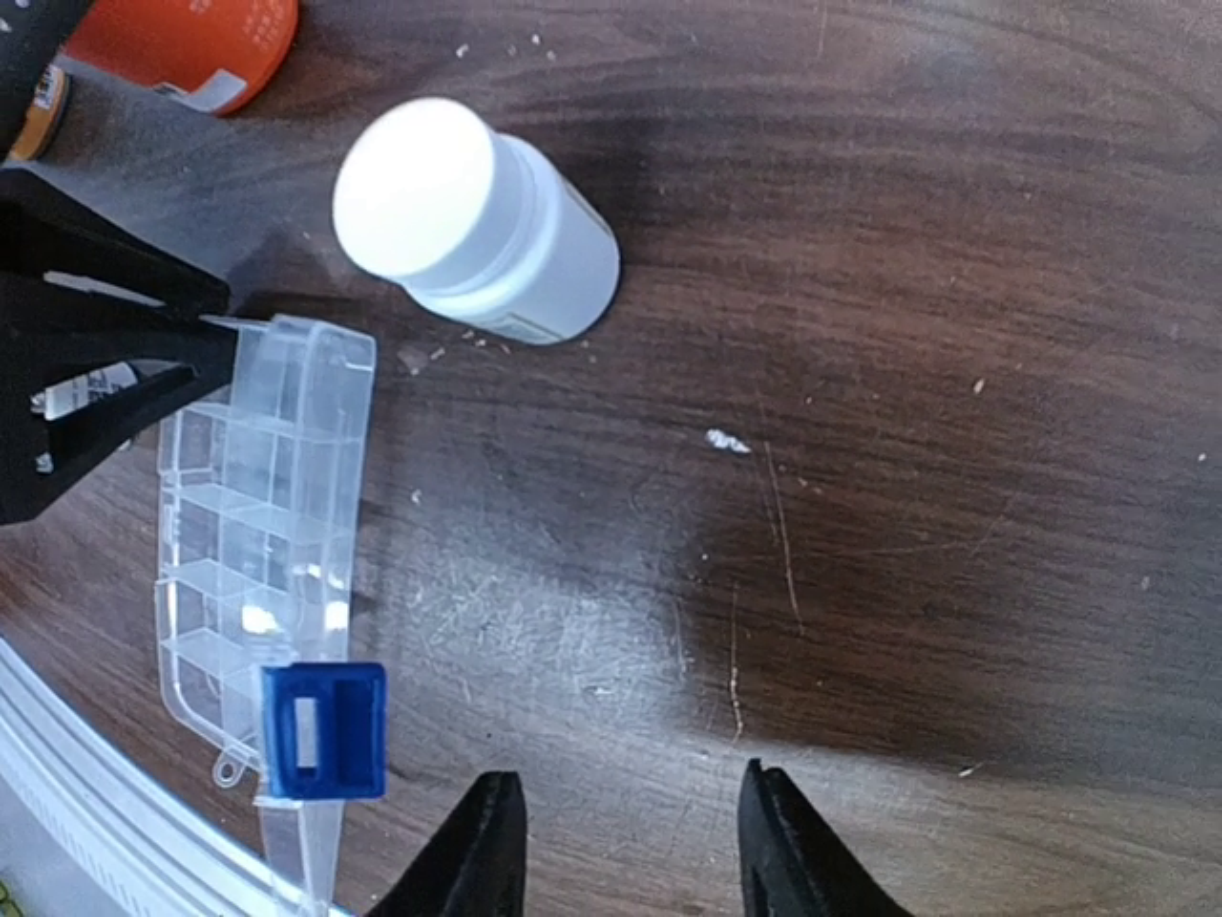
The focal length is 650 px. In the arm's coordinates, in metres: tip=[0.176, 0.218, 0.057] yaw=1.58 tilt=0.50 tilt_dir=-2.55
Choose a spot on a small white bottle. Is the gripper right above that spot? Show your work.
Small white bottle: at (455, 211)
Going straight down, the gripper lands at: (691, 697)
Error right in the picture ~ -0.019 m
Error up in the picture ~ 0.088 m
Picture right, in the arm's axes = (cos(yaw), sin(yaw)) = (cos(1.58), sin(1.58)) = (-0.009, 1.000)
Picture up, in the arm's axes = (-sin(yaw), cos(yaw)) = (-1.000, -0.009)
Move = error right * picture right + error up * picture up = -0.019 * (-0.009, 1.000) + 0.088 * (-1.000, -0.009) = (-0.088, -0.020) m
New position = tip + move = (0.176, 0.218) + (-0.088, -0.020) = (0.088, 0.198) m
Distance to move = sqrt((-0.088)**2 + (-0.020)**2) = 0.090 m
Lined up (within 0.02 m)? 0.090 >= 0.02, so no
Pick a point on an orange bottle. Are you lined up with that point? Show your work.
Orange bottle: at (201, 52)
Going straight down, the gripper lands at: (691, 697)
Error right in the picture ~ -0.131 m
Error up in the picture ~ 0.176 m
Picture right, in the arm's axes = (cos(yaw), sin(yaw)) = (cos(1.58), sin(1.58)) = (-0.009, 1.000)
Picture up, in the arm's axes = (-sin(yaw), cos(yaw)) = (-1.000, -0.009)
Move = error right * picture right + error up * picture up = -0.131 * (-0.009, 1.000) + 0.176 * (-1.000, -0.009) = (-0.175, -0.133) m
New position = tip + move = (0.176, 0.218) + (-0.175, -0.133) = (0.001, 0.085) m
Distance to move = sqrt((-0.175)**2 + (-0.133)**2) = 0.220 m
Lined up (within 0.02 m)? 0.220 >= 0.02, so no
